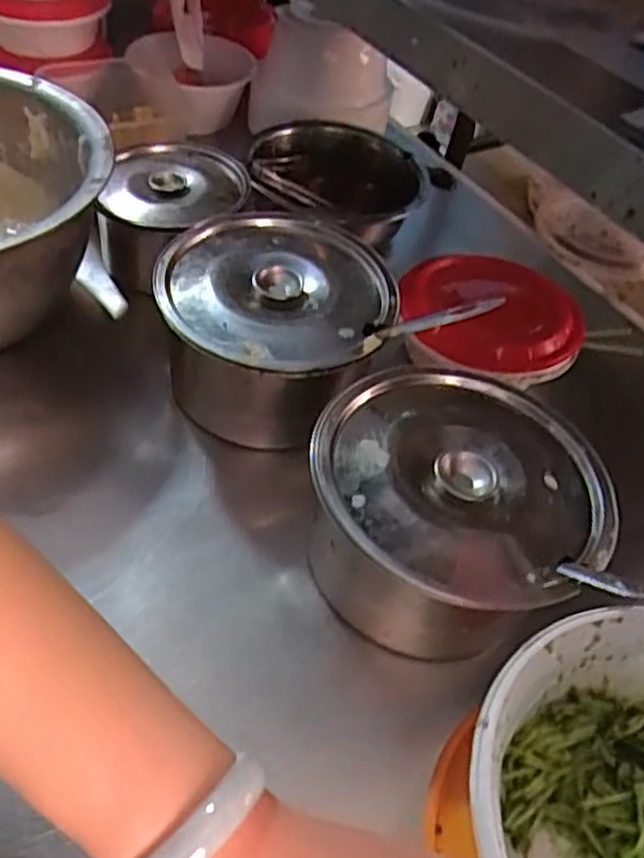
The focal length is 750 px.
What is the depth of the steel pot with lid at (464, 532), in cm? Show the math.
Edge pixels: (313, 515), (619, 513)
Physical size ≈ 21.6 cm
Apparent size = √((619 − 313)² + (515 − 513)²) = 306 px
Distance from the camera = focal length × physical size / apparent size = 750 × 21.6 / 306 = 52.9 cm
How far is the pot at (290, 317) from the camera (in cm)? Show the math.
Edge pixels: (152, 298), (398, 298)
Physical size ≈ 20.9 cm
Apparent size = 398 − 152 = 246 px
Distance from the camera = focal length × physical size / apparent size = 750 × 20.9 / 246 = 63.7 cm
